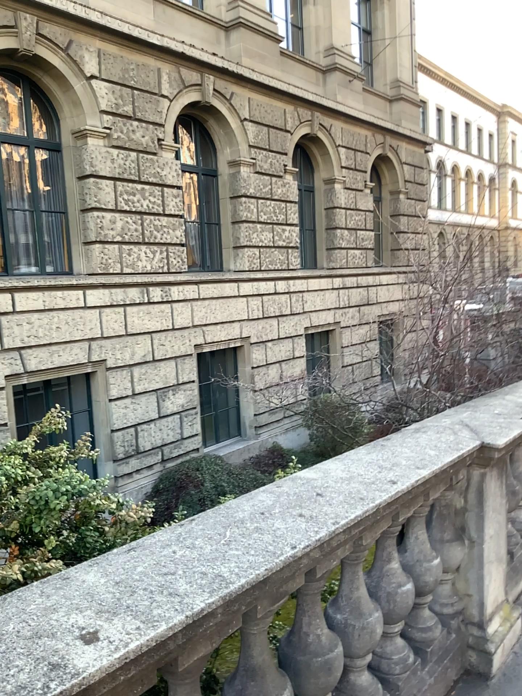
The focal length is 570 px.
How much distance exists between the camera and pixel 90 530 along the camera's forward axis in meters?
2.05

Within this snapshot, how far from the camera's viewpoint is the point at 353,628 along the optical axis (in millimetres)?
1876

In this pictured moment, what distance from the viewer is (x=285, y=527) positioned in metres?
1.42

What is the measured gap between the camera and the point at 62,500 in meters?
1.94

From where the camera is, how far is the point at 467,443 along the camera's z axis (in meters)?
2.09

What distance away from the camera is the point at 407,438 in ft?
7.67

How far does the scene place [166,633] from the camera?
1.02 m

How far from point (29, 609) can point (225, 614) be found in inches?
18.0

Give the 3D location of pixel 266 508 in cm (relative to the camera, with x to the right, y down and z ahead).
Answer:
(2, 45, 154)

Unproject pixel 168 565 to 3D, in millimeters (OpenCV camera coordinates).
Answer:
(-192, 473, 1208)

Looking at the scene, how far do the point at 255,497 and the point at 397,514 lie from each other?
0.72m

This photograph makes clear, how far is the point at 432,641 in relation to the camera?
231 centimetres

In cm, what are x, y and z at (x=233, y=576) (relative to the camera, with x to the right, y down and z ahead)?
(-5, 49, 119)

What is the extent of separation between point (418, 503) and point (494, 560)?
646 millimetres

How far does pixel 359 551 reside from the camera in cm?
188
